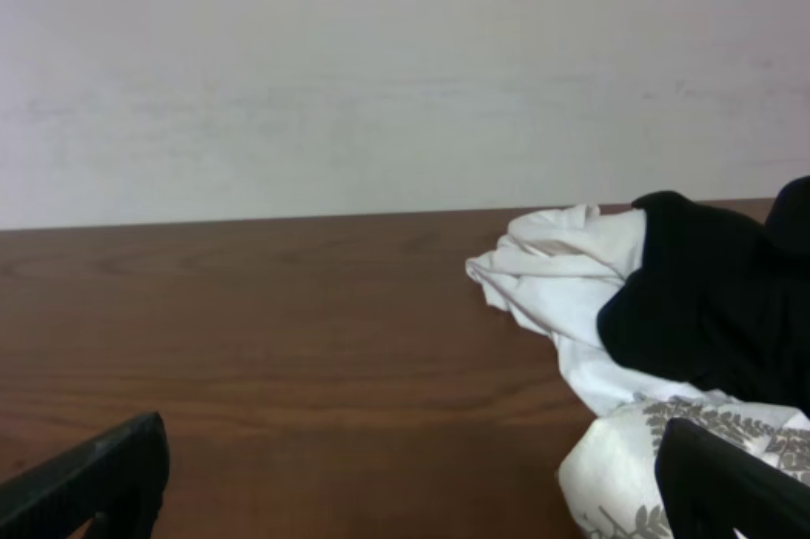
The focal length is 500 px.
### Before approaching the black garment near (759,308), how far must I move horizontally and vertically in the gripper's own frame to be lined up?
right: 225 millimetres / down: 82 millimetres

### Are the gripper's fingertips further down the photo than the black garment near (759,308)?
yes

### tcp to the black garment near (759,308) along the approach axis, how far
about 213 millimetres

